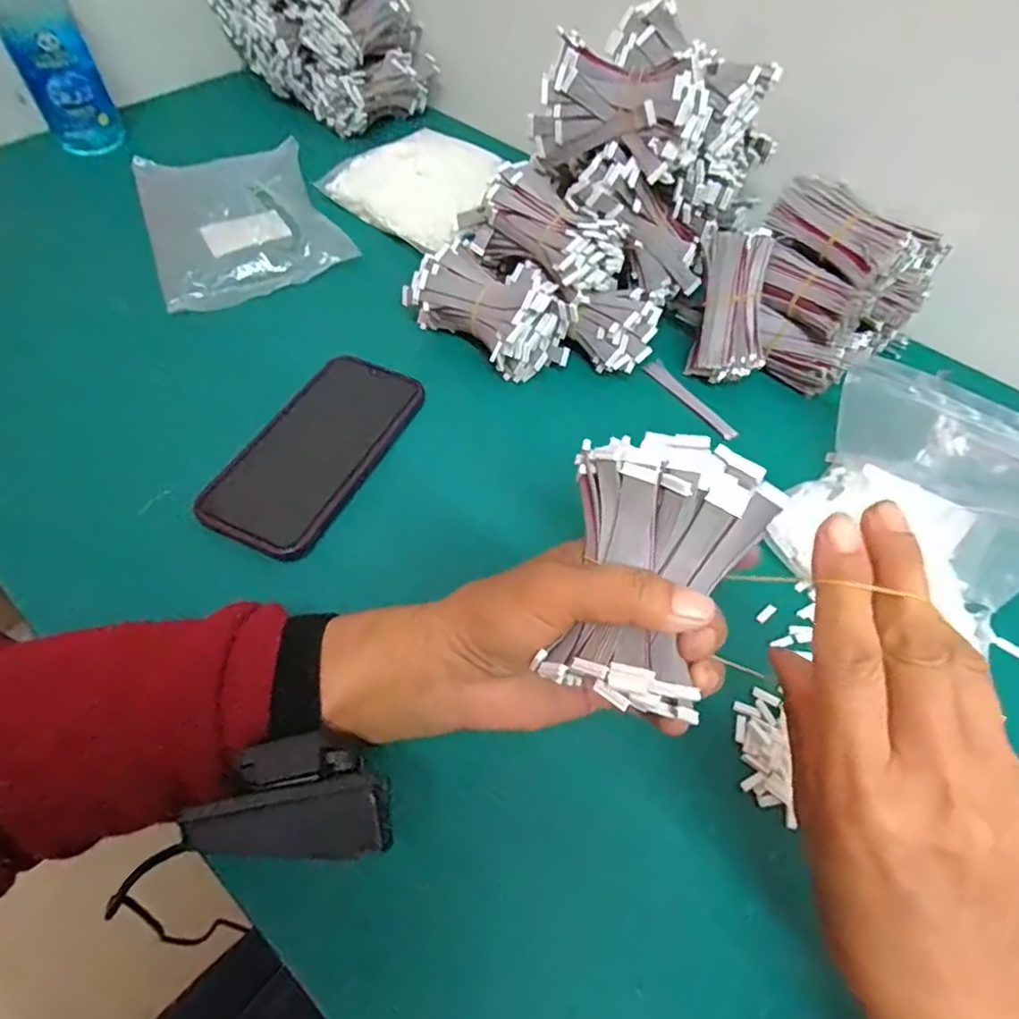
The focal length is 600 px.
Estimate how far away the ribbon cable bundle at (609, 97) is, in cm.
38.5
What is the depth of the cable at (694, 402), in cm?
44.5
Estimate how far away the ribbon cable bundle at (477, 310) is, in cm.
43.8
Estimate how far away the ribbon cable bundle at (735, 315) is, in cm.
43.2
